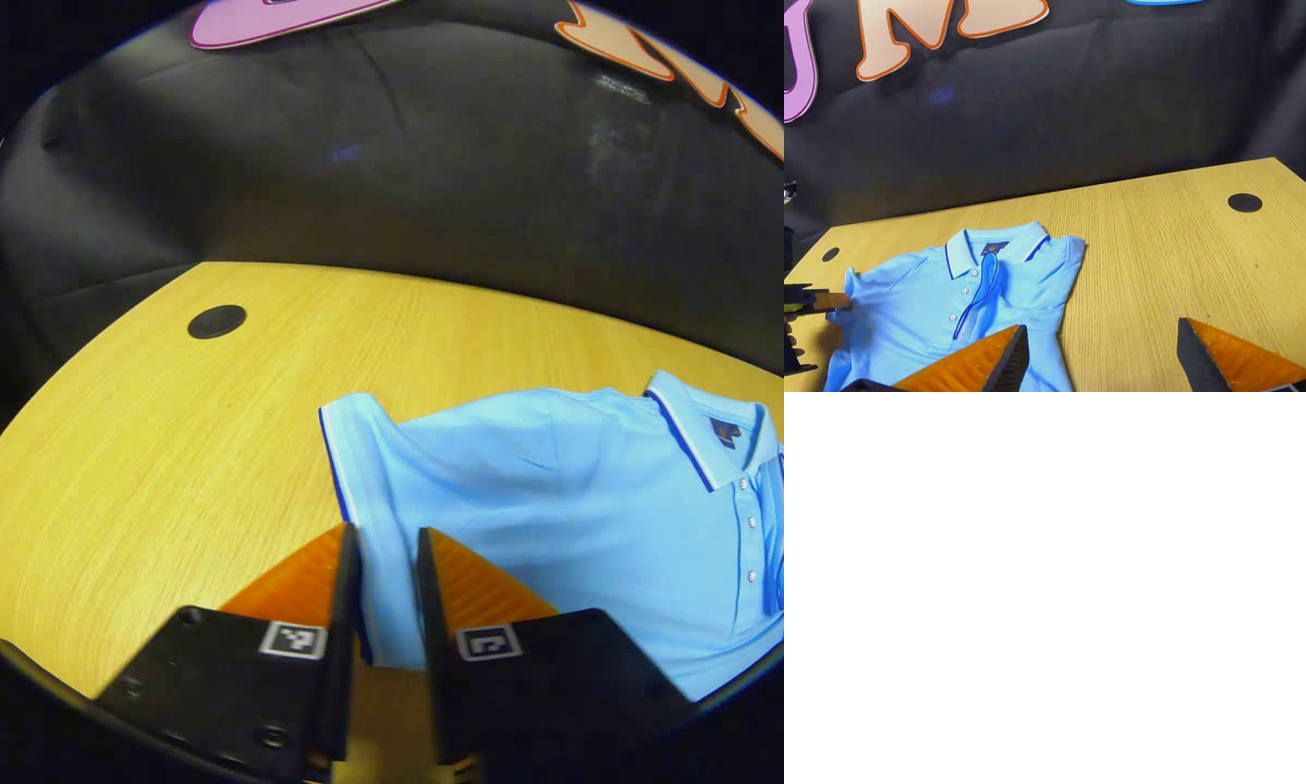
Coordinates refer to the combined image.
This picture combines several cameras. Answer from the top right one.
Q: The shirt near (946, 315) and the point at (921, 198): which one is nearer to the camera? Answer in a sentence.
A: In the comparison between the shirt near (946, 315) and the point at (921, 198), the closer to the camera is the shirt near (946, 315).
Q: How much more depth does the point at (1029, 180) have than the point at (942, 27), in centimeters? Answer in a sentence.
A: The offset in depth of the point at (1029, 180) relative to the point at (942, 27) is 15.5 cm.
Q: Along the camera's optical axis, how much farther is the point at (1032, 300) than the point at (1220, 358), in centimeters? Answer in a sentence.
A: How much farther the point at (1032, 300) is than the point at (1220, 358) from the camera: 24.2 cm.
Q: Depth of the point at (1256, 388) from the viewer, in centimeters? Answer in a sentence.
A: From the viewpoint of this photo, the point at (1256, 388) is 6.1 cm away.
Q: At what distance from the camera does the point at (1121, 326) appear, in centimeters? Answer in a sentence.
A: Looking through the camera, the point at (1121, 326) is about 27.7 cm away.
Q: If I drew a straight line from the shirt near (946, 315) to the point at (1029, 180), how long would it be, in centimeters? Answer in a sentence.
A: The real-world distance between the shirt near (946, 315) and the point at (1029, 180) is approximately 31.3 cm.
